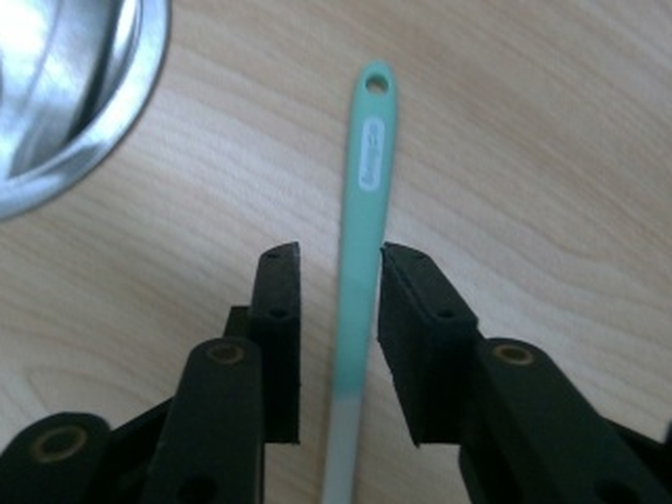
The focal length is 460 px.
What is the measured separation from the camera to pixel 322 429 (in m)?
0.144

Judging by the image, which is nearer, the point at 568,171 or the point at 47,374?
the point at 47,374

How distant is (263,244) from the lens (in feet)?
0.485

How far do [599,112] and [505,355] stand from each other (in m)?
0.126

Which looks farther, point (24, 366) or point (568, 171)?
point (568, 171)

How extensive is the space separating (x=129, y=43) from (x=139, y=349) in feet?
0.336

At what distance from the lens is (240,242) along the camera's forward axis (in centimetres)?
14.7

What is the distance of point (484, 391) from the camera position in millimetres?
69

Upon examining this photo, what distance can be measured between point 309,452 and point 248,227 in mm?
74

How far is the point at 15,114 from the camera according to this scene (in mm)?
143

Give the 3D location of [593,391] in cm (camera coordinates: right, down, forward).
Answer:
(8.2, 4.5, 15.2)

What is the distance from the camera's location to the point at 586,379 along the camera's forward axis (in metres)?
0.152

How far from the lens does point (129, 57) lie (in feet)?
0.486

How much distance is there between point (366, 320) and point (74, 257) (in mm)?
97

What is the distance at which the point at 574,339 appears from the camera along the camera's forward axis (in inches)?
6.04

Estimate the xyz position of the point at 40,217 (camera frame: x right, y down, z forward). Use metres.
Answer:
(-0.097, -0.011, 0.142)

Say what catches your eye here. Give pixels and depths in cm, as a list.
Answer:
- slim mint-green handle [366, 198]: 14.8 cm
